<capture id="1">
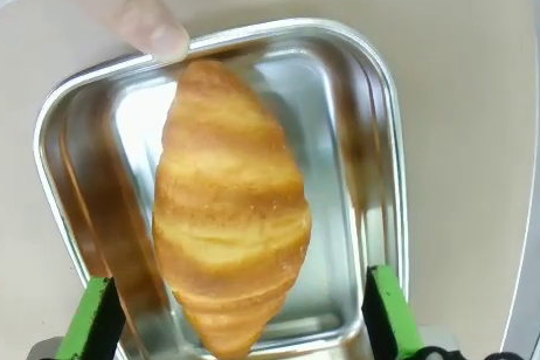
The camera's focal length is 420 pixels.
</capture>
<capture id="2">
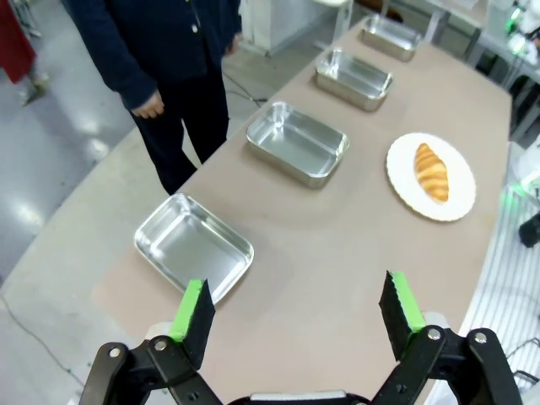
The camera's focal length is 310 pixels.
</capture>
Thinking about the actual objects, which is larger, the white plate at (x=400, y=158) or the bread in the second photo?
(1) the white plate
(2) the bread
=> (1)
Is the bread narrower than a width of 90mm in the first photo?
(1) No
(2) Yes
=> (2)
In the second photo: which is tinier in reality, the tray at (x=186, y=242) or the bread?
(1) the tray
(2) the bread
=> (2)
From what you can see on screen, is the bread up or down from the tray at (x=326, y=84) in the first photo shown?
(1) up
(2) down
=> (2)
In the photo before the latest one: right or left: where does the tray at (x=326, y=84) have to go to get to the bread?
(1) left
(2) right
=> (1)
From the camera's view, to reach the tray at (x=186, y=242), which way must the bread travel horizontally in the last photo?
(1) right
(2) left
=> (2)
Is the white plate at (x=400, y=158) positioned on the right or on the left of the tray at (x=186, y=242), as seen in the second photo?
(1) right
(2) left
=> (1)
